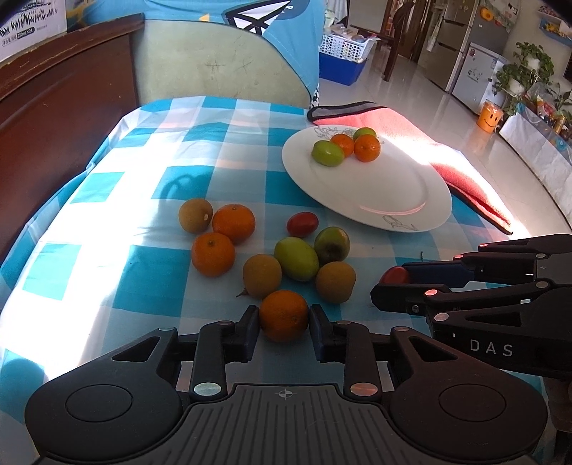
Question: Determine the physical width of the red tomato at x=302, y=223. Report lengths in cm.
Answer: Close to 2.7 cm.

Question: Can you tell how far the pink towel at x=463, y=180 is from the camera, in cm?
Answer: 29.2 cm, roughly.

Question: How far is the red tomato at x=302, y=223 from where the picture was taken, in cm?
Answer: About 21.5 cm from the camera.

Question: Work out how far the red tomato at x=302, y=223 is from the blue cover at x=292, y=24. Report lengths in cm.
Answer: Approximately 33.0 cm.

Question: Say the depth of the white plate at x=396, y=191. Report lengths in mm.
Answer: Around 279 mm.

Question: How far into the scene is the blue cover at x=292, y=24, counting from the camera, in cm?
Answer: Looks like 30.1 cm.

